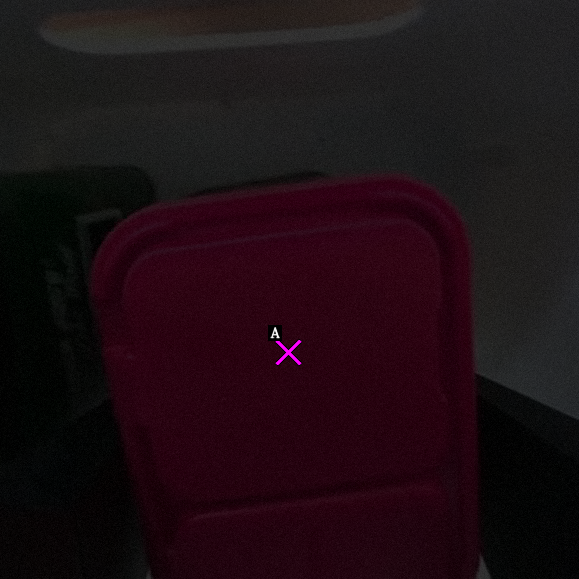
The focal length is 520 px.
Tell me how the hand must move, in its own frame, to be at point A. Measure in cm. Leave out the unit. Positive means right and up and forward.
[-0.6, +2.6, -3.7]
